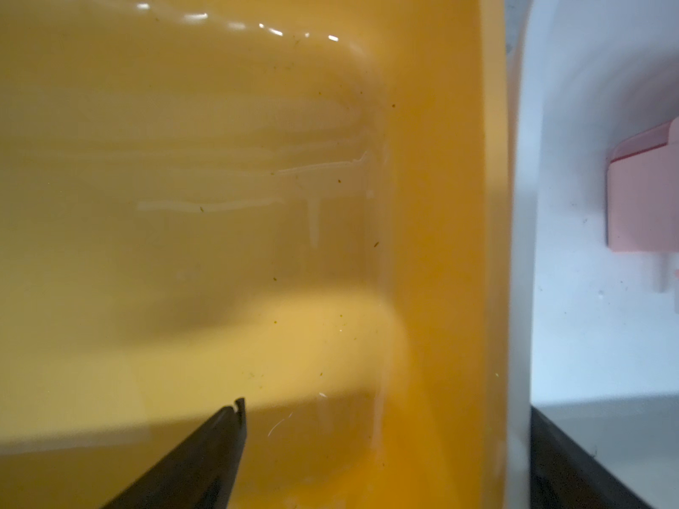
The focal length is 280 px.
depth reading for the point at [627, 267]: 5.7 inches
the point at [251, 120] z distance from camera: 5.3 inches
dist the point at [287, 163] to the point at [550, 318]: 6.2 inches
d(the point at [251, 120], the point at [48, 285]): 4.1 inches
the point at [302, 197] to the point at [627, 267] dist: 7.3 inches
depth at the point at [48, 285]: 5.1 inches
